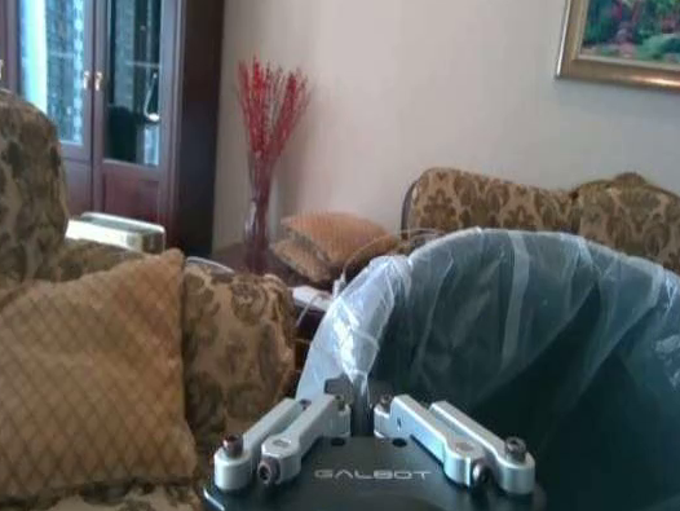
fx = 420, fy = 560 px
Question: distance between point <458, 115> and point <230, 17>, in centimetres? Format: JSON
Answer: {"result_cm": 129.5}

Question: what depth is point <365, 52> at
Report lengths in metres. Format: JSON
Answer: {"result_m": 2.191}

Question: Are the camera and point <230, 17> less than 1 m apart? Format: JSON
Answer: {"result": false}

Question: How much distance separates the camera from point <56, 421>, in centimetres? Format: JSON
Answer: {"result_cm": 70.1}

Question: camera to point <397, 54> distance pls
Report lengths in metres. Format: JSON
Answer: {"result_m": 2.164}

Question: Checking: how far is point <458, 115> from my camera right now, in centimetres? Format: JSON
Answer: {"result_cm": 214.1}

